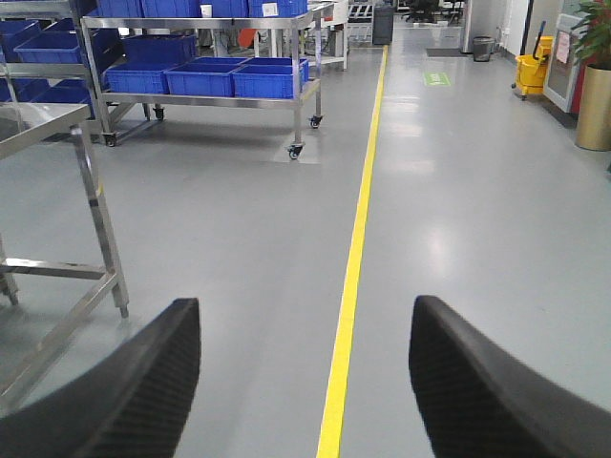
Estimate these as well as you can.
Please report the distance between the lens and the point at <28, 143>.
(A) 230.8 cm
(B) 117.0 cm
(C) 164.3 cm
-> (B)
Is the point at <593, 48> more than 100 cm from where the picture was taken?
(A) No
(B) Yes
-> (B)
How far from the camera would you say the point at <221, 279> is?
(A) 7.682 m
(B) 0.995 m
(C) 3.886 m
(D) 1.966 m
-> (D)
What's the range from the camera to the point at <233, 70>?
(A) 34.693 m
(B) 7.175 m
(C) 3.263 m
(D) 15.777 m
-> (C)
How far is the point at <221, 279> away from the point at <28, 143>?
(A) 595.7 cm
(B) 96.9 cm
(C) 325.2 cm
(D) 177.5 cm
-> (B)
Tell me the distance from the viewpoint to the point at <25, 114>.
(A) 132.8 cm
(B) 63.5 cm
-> (A)
